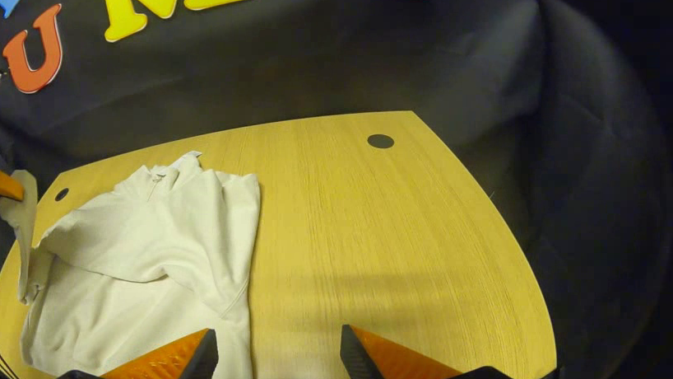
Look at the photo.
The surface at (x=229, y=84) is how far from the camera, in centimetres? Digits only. 52.4
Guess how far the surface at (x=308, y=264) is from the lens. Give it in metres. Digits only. 0.321
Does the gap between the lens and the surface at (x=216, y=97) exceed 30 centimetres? yes
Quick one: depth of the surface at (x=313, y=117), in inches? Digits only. 25.6
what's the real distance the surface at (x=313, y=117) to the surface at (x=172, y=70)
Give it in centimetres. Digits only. 36.8
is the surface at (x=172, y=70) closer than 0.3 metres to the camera no
